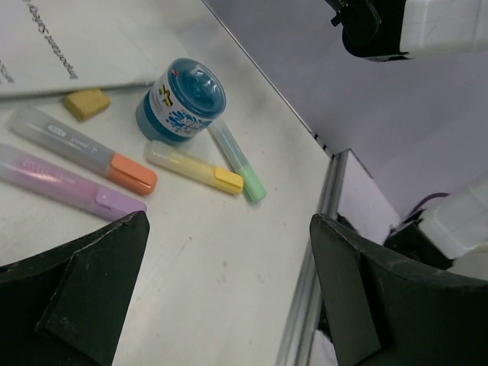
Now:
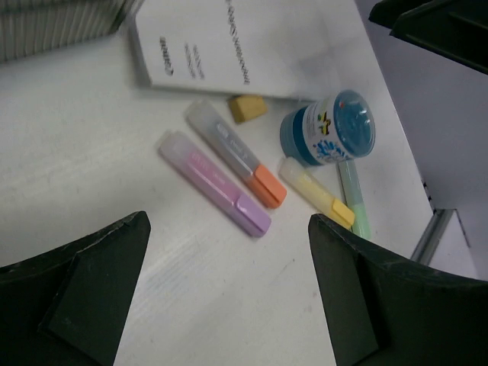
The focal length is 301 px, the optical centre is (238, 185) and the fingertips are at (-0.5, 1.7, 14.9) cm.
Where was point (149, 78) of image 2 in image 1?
out of view
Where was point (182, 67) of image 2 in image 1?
out of view
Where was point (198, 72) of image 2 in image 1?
[4, 76]
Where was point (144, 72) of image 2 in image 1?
out of view
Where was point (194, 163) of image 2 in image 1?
[29, 170]
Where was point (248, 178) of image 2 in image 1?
[107, 171]
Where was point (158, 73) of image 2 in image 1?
out of view
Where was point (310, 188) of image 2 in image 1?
[186, 165]
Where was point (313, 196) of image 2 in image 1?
[192, 171]
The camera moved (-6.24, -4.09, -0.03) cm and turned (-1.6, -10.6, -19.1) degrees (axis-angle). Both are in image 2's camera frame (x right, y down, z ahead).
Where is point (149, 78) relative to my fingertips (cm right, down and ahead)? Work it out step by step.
Same point in image 1: out of view, so can't triangulate
Depth ≈ 21.7 cm
Right of the camera = (x - centre x) · depth / focal length = (149 - 238) · 21.7 / 301 = -6.4 cm
Down from the camera = (y - centre y) · depth / focal length = (78 - 185) · 21.7 / 301 = -7.7 cm
Offset = (right, down, depth) - fingertips = (-6.4, -7.7, 21.7) - (-0.5, 1.7, 14.9) = (-5.9, -9.4, 6.8) cm
Between the fingers? no
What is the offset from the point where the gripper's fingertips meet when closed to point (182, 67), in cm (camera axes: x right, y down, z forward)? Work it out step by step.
Same point in image 1: out of view, so can't triangulate
Depth ≈ 23.7 cm
Right of the camera = (x - centre x) · depth / focal length = (182 - 238) · 23.7 / 301 = -4.4 cm
Down from the camera = (y - centre y) · depth / focal length = (67 - 185) · 23.7 / 301 = -9.3 cm
Offset = (right, down, depth) - fingertips = (-4.4, -9.3, 23.7) - (-0.5, 1.7, 14.9) = (-3.9, -11.0, 8.8) cm
Between the fingers? no
